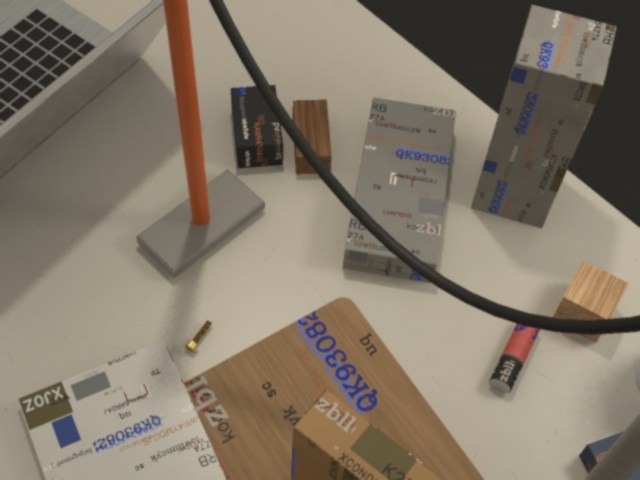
Input: how far away is the bolt near (199, 335) from the camera in this shot
Use m. Reply in plain English.
Output: I'd estimate 0.872 meters.
Input: Tell me which of point (508, 68) and the block near (591, 296) is more distant from the lens. Reply in plain English.
Output: Point (508, 68), I'd say.
Input: How far off is the box near (543, 114) from whoever took this picture in m? Reply in plain English.
Output: Depth: 0.824 meters.
Input: From the camera's point of view, is point (494, 73) or point (39, 75) farther away? Reply in plain English.
Output: Point (494, 73) is farther.
Input: Depth to point (597, 419), please. Use m. Reply in plain English.
Output: Roughly 0.853 meters.
Input: What's the straight distance from the box near (543, 114) over to the bolt near (199, 335) in m? Reply in plain English.
Output: Somewhere around 0.354 meters.
Input: From the camera, how far is point (135, 125) in m? Reply in plain English.
Output: 1.003 meters, roughly.
Input: Please report the distance between the lens and point (166, 69). Use m. Reply in plain English.
Output: Somewhere near 1.044 meters.
